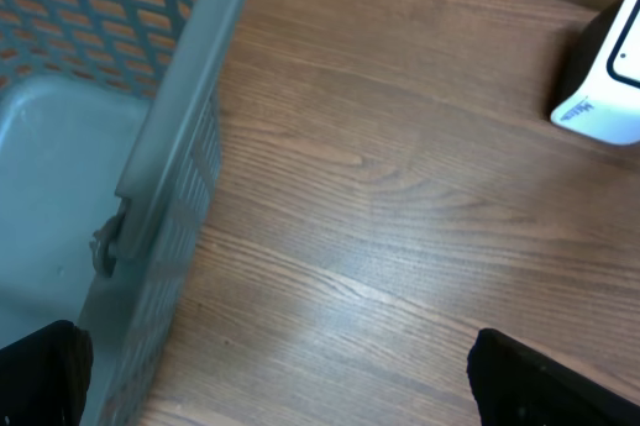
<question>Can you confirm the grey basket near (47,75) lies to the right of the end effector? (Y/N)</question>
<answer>N.</answer>
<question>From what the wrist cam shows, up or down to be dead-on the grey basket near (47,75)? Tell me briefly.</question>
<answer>I'd say up.</answer>
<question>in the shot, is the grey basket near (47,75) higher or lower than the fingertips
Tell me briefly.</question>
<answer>The grey basket near (47,75) is higher in the shot.</answer>
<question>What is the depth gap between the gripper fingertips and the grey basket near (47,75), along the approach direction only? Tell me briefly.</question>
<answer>34.2 centimeters more.</answer>
